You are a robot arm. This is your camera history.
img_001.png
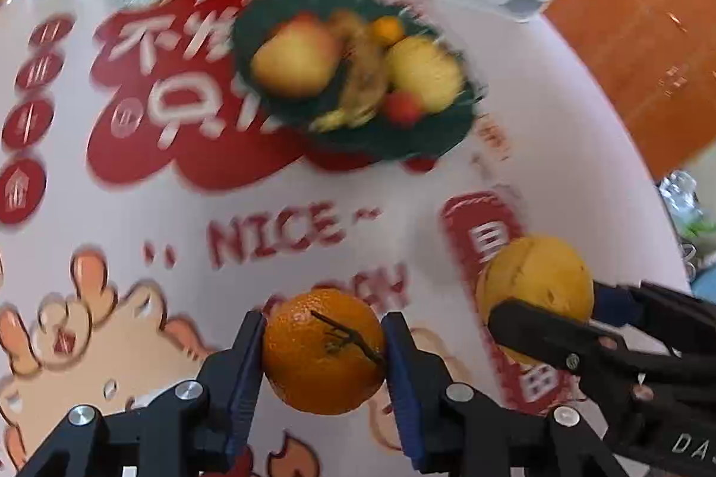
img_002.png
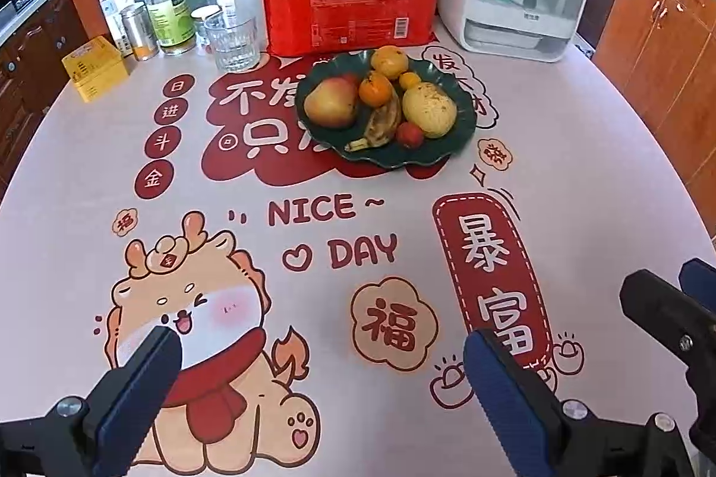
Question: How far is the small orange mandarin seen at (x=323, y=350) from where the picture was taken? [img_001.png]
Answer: The camera is 96 millimeters from the small orange mandarin seen at (x=323, y=350).

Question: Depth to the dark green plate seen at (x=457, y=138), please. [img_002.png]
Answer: 416 millimeters, roughly.

